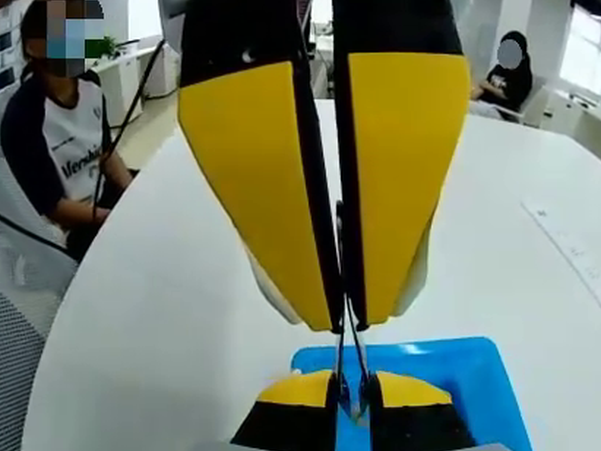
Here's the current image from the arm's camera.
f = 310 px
From the look of it, the blue container at (x=473, y=381) is 15.5 cm from the camera.
The depth of the surface at (x=398, y=243) is 4.7 cm.
The range from the camera to the surface at (x=519, y=365) is 18.2 cm.
Seen from the camera, the surface at (x=136, y=64) lies further off than the white table at (x=149, y=359) by about 262.3 cm.
In camera coordinates, the surface at (x=265, y=317) has a depth of 23.6 cm.
The surface at (x=474, y=314) has a depth from the camera of 22.8 cm.
A string stretched from the blue container at (x=473, y=381) to the surface at (x=474, y=314) would measure 8.7 cm.
